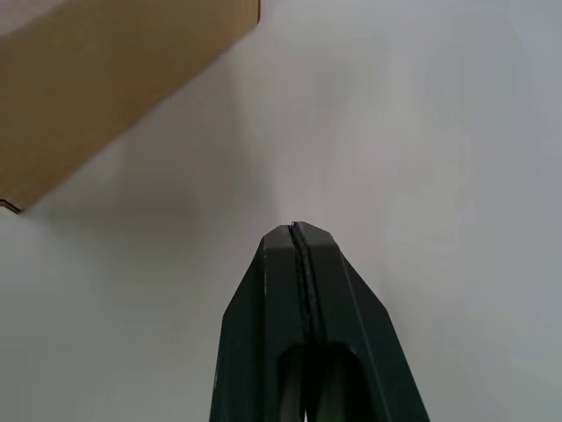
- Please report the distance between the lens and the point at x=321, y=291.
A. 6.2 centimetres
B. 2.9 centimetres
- A.
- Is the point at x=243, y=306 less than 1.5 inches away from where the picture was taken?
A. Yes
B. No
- B.
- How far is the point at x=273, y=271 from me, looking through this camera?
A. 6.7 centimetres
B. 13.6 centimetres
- A.
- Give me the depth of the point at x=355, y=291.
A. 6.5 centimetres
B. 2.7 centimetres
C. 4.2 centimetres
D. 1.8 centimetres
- A.
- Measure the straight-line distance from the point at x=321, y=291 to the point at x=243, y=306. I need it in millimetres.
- 15 millimetres.
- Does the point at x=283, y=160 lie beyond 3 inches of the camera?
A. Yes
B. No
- A.
